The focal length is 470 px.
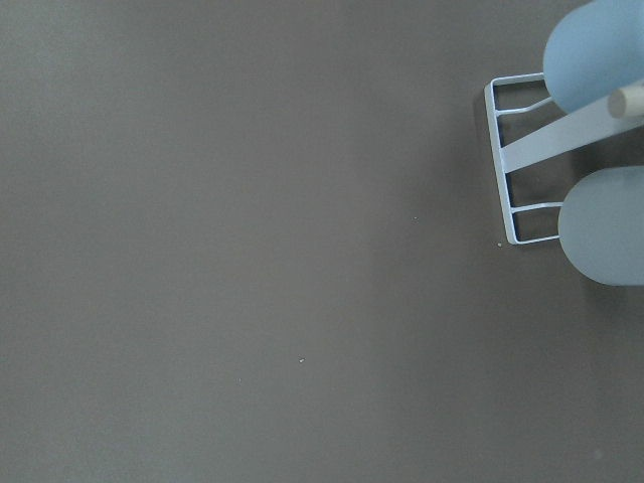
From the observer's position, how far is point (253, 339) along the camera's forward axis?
0.372m

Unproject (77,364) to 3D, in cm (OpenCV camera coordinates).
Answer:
(-19.3, 9.5, 36.9)

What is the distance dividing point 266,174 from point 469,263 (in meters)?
0.178

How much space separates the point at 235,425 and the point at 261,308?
0.310 ft

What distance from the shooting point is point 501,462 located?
375mm

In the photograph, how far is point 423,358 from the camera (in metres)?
0.375

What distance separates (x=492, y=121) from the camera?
371 mm

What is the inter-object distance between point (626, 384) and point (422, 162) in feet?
0.804

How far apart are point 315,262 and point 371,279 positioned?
4.7 centimetres

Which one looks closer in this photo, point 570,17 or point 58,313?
point 570,17

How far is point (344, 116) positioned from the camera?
0.376m

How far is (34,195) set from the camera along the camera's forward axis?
0.370 m

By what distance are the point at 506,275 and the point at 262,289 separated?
197 millimetres

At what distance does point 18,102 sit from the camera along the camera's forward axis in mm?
370

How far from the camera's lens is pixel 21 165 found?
37.0 centimetres

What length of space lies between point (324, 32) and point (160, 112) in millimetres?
146

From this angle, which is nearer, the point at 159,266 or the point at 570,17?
the point at 570,17

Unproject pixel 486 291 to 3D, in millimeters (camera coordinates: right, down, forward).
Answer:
(132, 38, 376)

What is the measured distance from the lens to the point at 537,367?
377 mm

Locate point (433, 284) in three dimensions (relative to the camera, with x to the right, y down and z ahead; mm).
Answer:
(89, 32, 376)
